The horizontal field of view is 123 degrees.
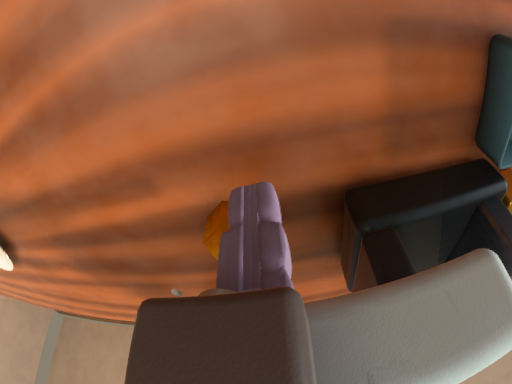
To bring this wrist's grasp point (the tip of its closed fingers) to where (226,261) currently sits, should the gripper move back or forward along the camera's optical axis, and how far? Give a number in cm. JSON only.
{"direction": "back", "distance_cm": 3.6}

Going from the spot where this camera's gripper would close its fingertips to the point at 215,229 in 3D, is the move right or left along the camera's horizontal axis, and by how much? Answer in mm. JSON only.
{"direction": "left", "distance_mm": 25}

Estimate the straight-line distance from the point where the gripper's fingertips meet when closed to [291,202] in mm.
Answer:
49

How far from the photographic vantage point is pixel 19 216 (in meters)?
0.168

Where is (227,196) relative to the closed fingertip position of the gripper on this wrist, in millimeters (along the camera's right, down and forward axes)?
(-19, 1, 37)

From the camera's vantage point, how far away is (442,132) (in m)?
0.123

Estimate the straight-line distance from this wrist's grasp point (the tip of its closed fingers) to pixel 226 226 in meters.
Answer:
0.034

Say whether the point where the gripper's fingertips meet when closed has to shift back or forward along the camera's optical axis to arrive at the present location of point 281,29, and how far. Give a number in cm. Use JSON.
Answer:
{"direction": "back", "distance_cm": 2.9}

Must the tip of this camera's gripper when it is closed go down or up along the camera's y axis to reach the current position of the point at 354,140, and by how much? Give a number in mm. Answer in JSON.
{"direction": "up", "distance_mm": 32}

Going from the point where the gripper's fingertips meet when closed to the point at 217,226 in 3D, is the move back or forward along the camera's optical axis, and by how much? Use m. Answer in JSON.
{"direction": "forward", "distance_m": 0.024}

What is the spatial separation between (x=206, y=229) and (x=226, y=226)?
22 millimetres

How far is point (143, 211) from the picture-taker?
16.4 cm

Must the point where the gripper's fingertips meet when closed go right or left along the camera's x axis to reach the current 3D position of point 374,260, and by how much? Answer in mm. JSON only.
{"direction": "right", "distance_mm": 60}

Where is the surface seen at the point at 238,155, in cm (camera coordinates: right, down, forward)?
(-1.0, -2.1, 13.6)

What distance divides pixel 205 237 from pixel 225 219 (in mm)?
20

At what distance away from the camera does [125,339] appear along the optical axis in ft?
9.160

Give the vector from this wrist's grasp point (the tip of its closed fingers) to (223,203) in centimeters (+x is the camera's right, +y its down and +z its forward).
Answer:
(-2.2, 0.6, 3.7)

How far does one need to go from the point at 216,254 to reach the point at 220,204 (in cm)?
3.3

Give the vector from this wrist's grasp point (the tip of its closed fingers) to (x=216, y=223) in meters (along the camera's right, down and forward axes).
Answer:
(-0.025, 0.018, 0.027)

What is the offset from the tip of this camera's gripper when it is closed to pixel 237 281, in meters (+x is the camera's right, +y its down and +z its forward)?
(-0.006, 0.028, -0.043)
